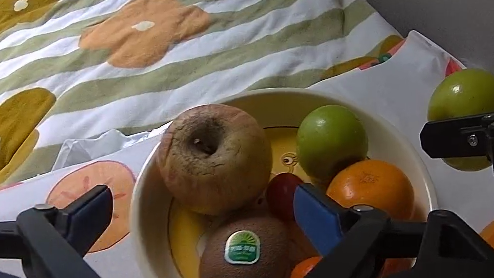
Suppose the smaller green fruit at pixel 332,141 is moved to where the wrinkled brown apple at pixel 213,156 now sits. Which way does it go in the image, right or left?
left
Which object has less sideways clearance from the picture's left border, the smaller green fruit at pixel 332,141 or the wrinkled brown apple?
the wrinkled brown apple
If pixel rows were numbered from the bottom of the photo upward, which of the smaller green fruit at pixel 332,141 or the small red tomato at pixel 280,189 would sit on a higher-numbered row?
the smaller green fruit
